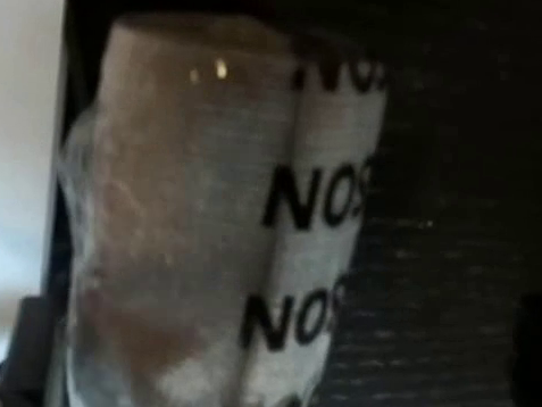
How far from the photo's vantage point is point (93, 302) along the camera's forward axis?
14.5cm

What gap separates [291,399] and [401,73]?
0.074 metres

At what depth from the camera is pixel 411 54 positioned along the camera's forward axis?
182 millimetres

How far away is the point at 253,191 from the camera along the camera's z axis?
5.19 inches

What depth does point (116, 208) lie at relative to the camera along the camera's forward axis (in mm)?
138

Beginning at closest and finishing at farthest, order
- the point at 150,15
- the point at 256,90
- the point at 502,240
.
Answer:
the point at 256,90 < the point at 150,15 < the point at 502,240

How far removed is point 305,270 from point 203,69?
1.44 inches

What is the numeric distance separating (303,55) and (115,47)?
32 mm

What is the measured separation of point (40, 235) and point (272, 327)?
57 mm

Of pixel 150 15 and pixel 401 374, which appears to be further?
pixel 401 374

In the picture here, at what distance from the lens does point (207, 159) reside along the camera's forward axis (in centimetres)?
13.1

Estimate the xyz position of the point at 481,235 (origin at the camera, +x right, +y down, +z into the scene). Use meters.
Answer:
(0.048, 0.008, 0.203)

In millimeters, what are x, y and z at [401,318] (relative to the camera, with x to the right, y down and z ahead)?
(31, 28, 207)

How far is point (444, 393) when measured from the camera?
0.720ft

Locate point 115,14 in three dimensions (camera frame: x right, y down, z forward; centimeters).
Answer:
(-3.0, -3.7, 16.2)

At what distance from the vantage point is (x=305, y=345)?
0.481 ft

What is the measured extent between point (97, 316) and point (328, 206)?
0.045 metres

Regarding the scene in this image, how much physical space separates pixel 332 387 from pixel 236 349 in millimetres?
75

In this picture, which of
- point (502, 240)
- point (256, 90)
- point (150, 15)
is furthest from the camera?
point (502, 240)

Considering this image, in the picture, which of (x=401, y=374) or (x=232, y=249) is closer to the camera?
(x=232, y=249)

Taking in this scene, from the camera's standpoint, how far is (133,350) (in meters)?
0.143

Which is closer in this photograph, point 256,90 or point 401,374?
point 256,90

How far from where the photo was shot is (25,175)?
0.162 m
